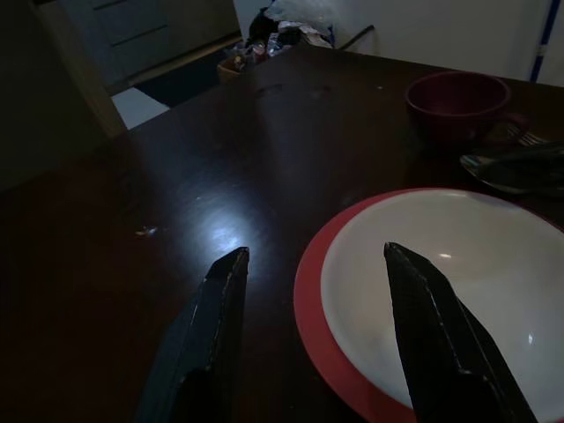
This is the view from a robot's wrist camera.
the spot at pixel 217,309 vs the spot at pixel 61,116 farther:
The spot at pixel 61,116
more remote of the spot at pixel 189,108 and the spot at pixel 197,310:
The spot at pixel 189,108
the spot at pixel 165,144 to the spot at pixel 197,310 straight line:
47.3 centimetres
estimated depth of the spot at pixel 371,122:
45.1 centimetres
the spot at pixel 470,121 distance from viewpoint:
32.7 centimetres
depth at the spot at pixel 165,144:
51.0 centimetres
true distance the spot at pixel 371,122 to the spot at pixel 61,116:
77.4 centimetres
